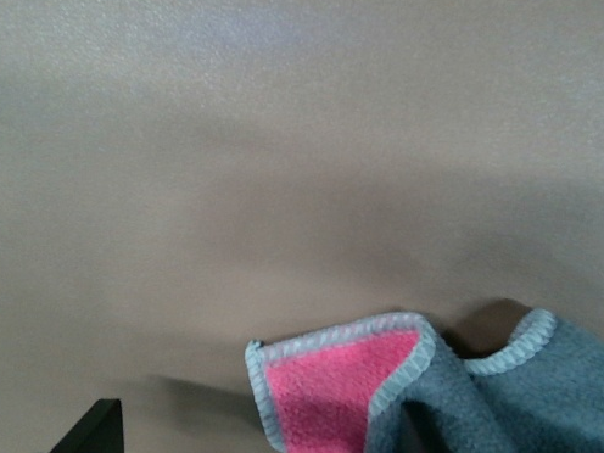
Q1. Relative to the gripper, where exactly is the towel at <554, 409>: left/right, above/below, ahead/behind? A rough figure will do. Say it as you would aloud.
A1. right by nine centimetres / up by one centimetre / back by two centimetres

